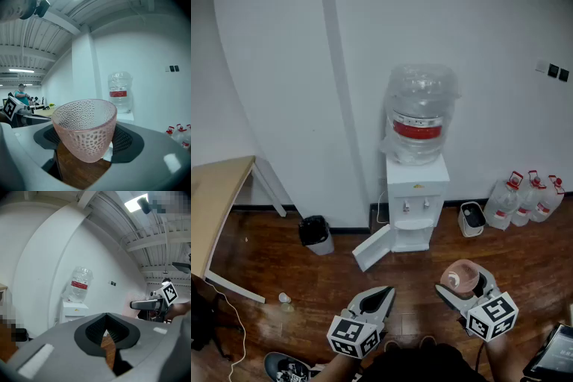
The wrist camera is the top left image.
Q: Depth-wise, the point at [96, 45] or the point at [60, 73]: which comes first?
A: point at [96, 45]
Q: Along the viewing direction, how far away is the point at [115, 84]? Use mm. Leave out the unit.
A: 591
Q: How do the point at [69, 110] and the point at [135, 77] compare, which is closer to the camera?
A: point at [69, 110]
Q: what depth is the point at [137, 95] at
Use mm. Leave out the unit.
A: 809
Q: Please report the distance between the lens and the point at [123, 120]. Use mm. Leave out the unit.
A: 519
